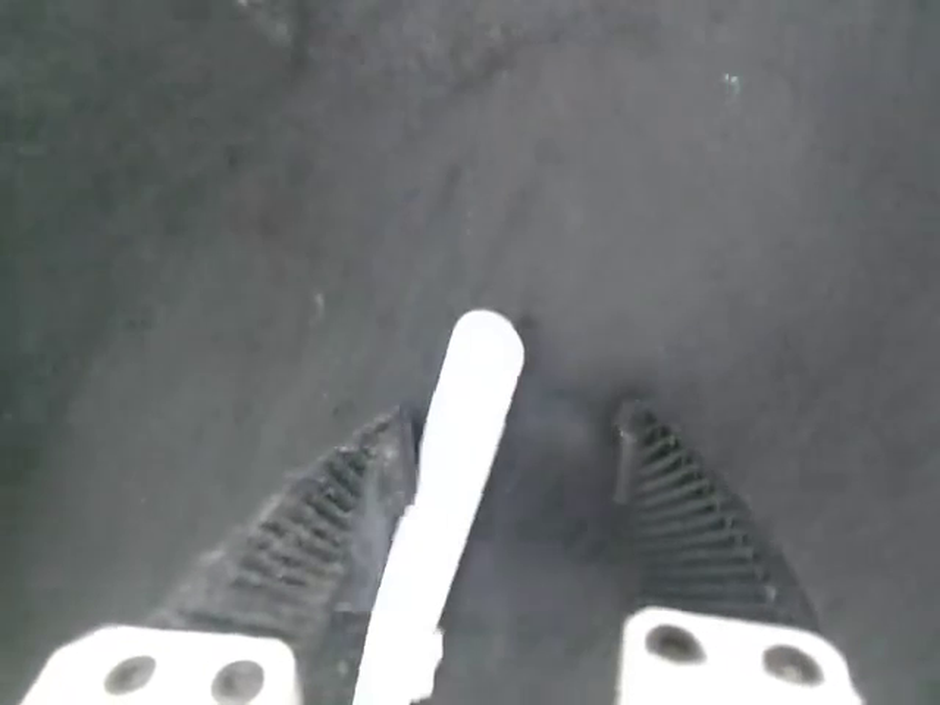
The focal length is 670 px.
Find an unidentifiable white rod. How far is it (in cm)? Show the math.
Pixel: (463, 442)
Edges: (411, 504), (472, 521)
Apparent size = sqrt((472 - 411)^2 + (521 - 504)^2) = 63 px
Actual size: about 1.2 cm
Distance = focal length * actual size / apparent size = 670 * 1.2 / 63 = 12.8 cm
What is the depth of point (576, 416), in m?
0.13
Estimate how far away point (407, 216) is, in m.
0.12
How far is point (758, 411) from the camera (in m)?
0.13
